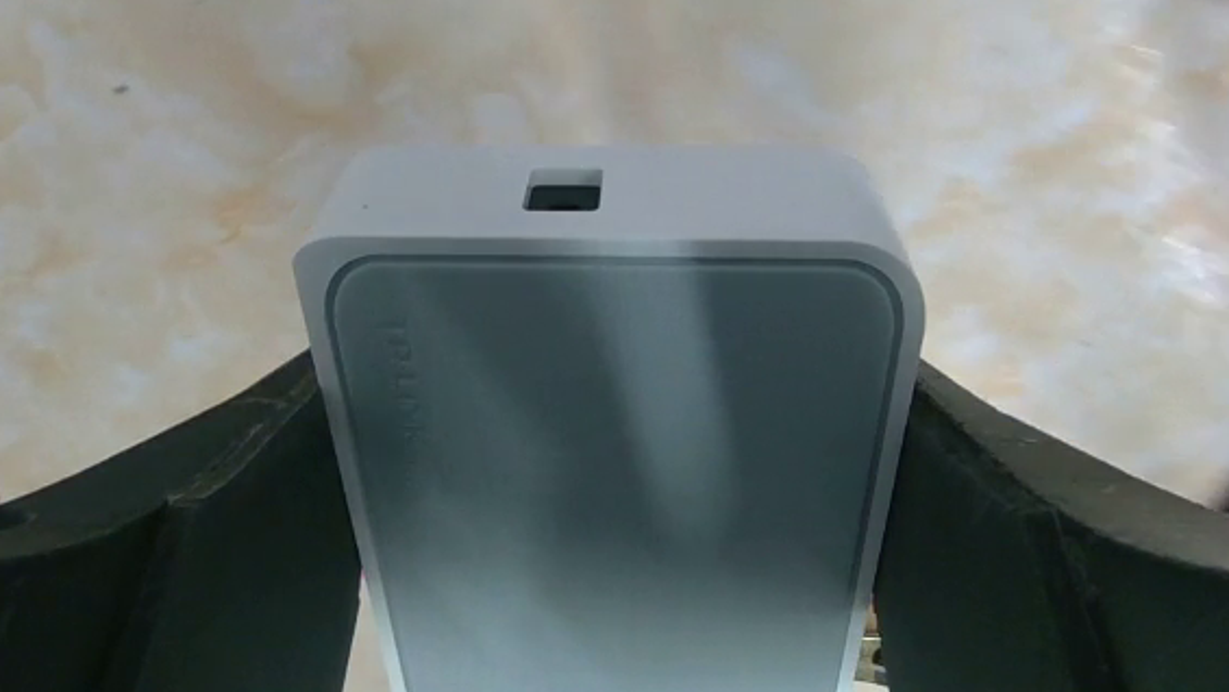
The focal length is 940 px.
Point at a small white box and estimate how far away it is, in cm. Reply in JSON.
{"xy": [618, 318], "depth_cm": 10.1}
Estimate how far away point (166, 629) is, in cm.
7.5
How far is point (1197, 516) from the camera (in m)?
0.078
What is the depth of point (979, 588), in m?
0.092
